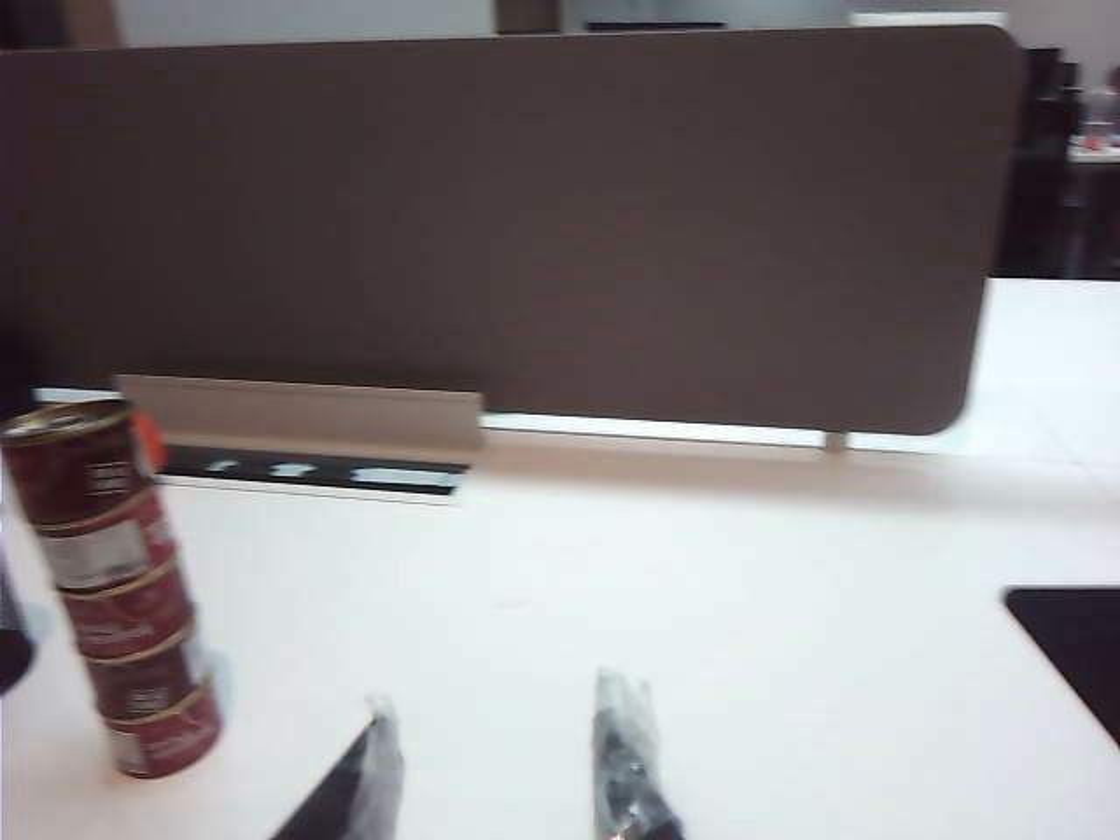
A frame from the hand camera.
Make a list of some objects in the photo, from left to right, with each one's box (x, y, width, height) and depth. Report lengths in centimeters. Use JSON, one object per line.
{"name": "dark brown desk divider", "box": [0, 26, 1018, 408], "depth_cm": 64.8}
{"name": "red tin can", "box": [0, 399, 150, 126], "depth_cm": 32.6}
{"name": "red tin can", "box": [35, 486, 140, 106], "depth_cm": 34.9}
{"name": "red tin can", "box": [60, 560, 132, 98], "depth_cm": 35.9}
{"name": "red tin can", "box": [84, 625, 121, 94], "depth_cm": 37.2}
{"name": "red tin can", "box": [105, 679, 117, 100], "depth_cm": 38.4}
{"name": "orange round object", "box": [133, 413, 35, 59], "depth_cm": 65.4}
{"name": "black flat panel", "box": [1006, 588, 114, 158], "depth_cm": 48.1}

